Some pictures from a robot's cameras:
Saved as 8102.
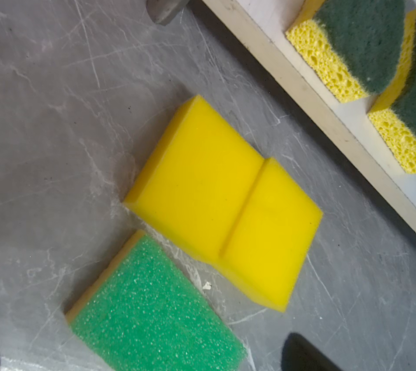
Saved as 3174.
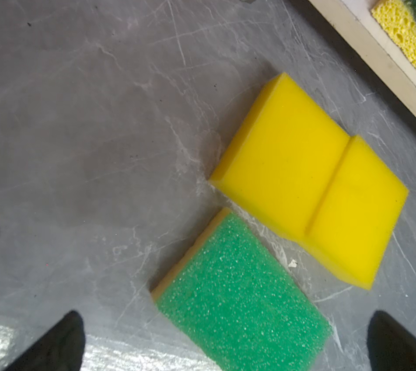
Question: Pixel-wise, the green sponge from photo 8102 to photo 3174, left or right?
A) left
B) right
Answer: B

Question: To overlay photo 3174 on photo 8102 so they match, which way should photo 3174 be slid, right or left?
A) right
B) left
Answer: B

